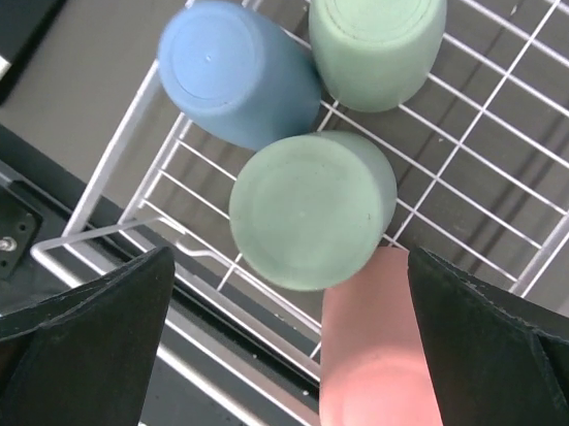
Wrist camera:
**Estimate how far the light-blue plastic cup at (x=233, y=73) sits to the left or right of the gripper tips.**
left by 25 mm

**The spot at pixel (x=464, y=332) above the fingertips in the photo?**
no

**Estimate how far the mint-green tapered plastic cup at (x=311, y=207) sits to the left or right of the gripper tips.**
right by 8 mm

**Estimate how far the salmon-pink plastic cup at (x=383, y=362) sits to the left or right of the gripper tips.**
right by 35 mm

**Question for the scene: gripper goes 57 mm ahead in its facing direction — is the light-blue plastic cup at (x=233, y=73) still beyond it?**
yes

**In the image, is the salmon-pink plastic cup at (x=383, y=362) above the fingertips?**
no

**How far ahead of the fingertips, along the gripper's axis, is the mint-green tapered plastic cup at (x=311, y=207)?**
15 mm

